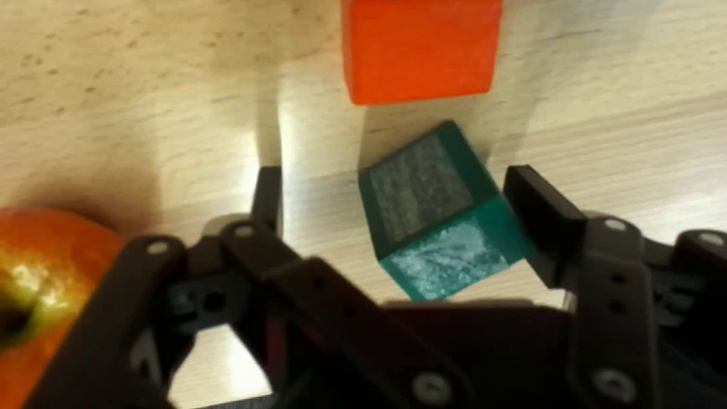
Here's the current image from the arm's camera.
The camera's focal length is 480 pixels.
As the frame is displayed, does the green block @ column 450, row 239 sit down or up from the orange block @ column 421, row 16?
Down
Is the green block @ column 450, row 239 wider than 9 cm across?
No
